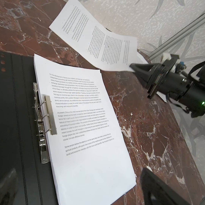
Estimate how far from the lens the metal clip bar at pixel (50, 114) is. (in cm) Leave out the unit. 20.6
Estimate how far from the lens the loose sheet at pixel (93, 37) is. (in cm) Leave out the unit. 47.9
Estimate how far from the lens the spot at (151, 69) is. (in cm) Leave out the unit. 38.8
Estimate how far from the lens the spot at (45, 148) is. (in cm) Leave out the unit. 19.9
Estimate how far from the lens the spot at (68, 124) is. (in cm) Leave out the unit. 24.8
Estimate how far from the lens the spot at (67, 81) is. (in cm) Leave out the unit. 29.4
